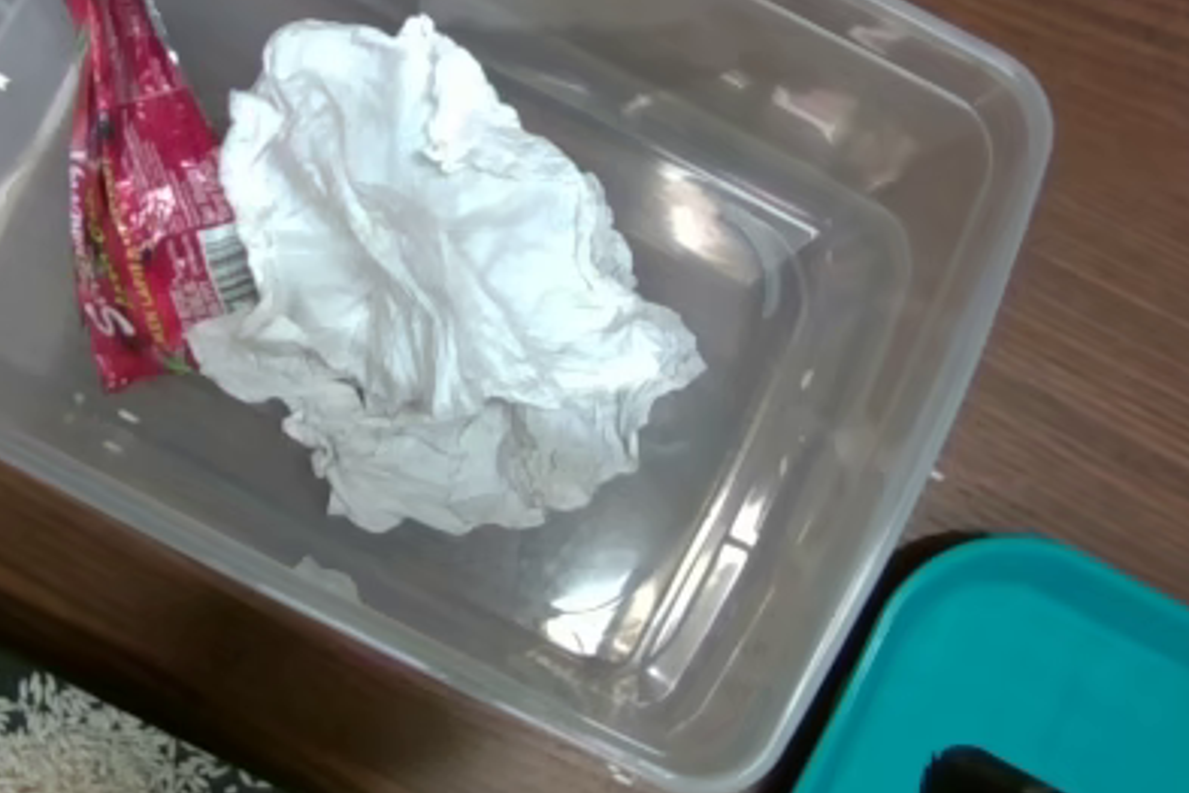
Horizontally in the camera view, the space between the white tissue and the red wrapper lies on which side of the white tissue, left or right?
Left.

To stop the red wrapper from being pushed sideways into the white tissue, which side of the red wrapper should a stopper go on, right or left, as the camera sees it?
Right.

